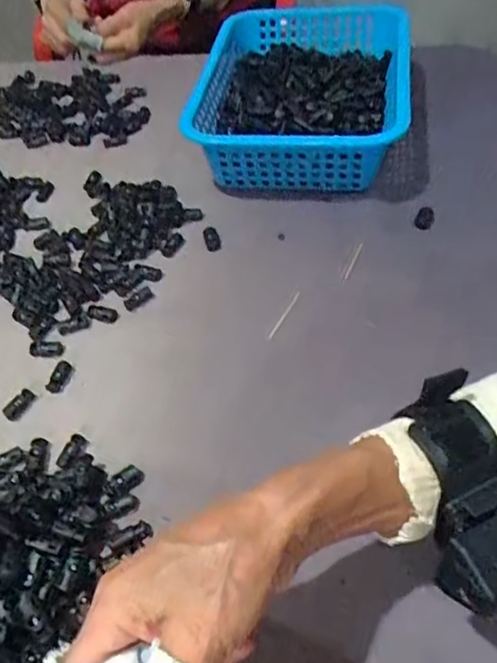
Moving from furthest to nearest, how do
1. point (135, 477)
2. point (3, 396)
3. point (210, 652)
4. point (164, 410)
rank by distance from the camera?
point (164, 410), point (3, 396), point (135, 477), point (210, 652)

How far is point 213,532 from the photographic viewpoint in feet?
0.816

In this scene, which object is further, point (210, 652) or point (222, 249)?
point (222, 249)

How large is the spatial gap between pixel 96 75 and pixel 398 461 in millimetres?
762

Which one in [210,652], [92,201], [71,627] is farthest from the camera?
[92,201]

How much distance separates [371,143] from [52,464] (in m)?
0.397

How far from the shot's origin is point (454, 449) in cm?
28.5

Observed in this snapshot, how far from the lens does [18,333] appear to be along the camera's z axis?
0.542m

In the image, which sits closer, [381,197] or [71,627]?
[71,627]

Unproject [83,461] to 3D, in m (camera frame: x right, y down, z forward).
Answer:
(-0.118, 0.094, 0.427)

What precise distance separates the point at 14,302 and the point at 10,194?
173 mm

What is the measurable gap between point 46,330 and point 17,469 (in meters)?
0.141

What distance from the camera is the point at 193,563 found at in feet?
0.792

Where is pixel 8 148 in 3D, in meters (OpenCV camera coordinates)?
(-0.300, -0.228, 0.749)

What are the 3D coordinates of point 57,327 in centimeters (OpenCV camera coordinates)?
(-17.0, -0.4, 53.3)

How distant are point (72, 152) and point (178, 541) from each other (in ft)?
1.940

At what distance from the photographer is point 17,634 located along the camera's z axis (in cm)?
33.6

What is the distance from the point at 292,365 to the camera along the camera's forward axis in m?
0.652

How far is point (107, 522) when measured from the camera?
41.2cm

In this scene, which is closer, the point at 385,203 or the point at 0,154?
the point at 385,203

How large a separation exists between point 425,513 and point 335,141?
39.3 cm

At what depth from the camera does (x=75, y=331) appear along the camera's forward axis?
535 mm

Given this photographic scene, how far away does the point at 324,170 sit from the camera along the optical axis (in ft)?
1.980
